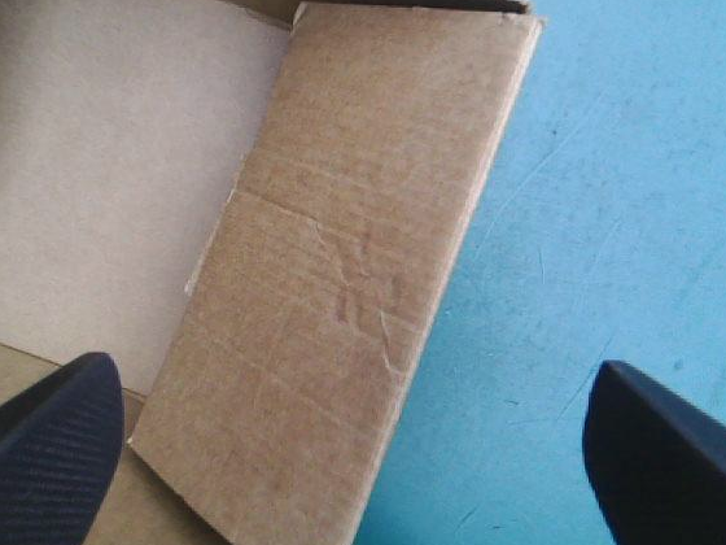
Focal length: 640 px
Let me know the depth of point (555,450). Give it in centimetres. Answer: The camera is 29.0 cm from point (555,450).
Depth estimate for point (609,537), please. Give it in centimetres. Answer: About 29.4 cm.
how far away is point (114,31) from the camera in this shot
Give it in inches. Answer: Its depth is about 10.7 in.
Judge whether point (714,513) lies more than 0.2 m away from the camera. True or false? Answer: false
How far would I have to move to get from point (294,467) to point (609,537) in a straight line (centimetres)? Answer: About 18.5 cm, straight-line.
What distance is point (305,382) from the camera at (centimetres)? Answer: Estimated at 17.8 cm.
